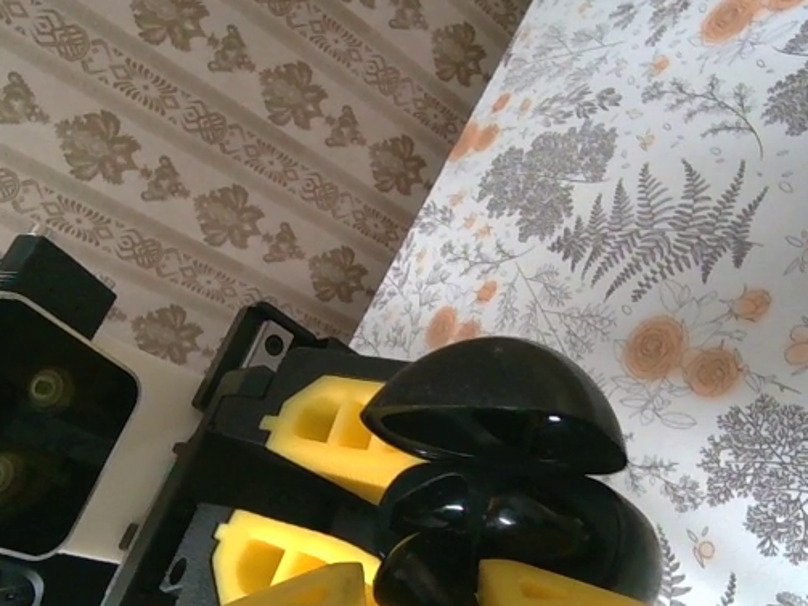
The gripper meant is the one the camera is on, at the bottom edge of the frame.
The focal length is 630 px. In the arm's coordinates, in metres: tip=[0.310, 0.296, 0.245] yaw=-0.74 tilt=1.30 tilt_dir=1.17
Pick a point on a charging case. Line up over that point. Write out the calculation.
Charging case: at (571, 536)
Spot straight below the gripper: (422, 589)
Offset right in the image ~ 0.018 m
Offset up in the image ~ 0.006 m
Image right, in the arm's axes = (cos(yaw), sin(yaw)) = (cos(-0.74), sin(-0.74)) = (0.738, -0.674)
Image up, in the arm's axes = (-sin(yaw), cos(yaw)) = (0.674, 0.738)
Move = offset right * image right + offset up * image up = 0.018 * (0.738, -0.674) + 0.006 * (0.674, 0.738) = (0.017, -0.008) m
Target = tip + move = (0.310, 0.296) + (0.017, -0.008) = (0.327, 0.288) m
Length of the move = sqrt(0.017**2 + (-0.008)**2) = 0.019 m
Lined up before moving (within 0.02 m)? 0.019 < 0.02, so yes
